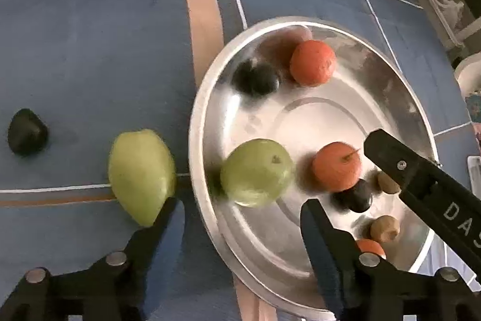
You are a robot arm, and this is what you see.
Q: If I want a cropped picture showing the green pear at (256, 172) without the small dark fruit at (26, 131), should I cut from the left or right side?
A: left
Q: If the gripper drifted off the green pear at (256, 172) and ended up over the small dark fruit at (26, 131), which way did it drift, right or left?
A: left
